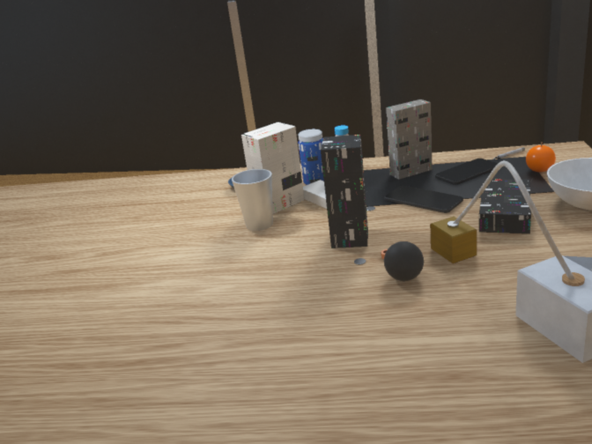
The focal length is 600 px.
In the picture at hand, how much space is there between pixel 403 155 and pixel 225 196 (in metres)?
0.43

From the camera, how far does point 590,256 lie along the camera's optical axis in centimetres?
99.3

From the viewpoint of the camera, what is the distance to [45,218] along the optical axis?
144.5 cm

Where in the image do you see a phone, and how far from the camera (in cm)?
(466,171), 137.1 cm

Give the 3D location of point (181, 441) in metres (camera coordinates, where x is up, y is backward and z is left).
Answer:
(-0.268, -0.736, 0.139)

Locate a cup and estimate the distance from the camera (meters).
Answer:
(255,197), 1.202 meters

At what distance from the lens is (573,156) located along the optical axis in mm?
1401

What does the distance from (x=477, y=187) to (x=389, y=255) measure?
1.411 ft

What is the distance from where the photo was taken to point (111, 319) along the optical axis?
100.7 cm

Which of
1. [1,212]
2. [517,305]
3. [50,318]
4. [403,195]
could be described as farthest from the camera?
[1,212]

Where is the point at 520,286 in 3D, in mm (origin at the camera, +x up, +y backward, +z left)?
(-93, -843, -321)

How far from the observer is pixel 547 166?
130.5cm

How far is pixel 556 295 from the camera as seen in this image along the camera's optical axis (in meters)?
0.78

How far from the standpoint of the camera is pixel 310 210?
1306 millimetres

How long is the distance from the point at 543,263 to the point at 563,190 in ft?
1.12

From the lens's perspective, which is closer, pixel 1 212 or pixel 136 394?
pixel 136 394

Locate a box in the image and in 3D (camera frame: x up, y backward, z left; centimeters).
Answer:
[410, 138], at (19.2, -136.7, -26.3)

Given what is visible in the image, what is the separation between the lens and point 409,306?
0.93m

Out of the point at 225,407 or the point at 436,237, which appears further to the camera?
the point at 436,237

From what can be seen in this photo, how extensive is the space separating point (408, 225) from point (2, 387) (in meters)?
0.75
